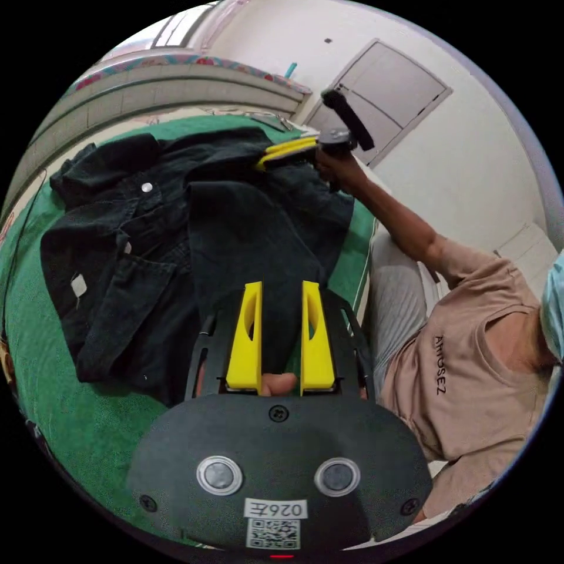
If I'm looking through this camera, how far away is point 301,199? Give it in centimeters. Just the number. 38.4
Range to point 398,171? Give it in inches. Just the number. 64.3
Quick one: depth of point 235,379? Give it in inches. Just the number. 2.4
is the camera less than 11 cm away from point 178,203 no
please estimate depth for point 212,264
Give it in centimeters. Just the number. 21.8
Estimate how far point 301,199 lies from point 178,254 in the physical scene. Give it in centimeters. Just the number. 31.8
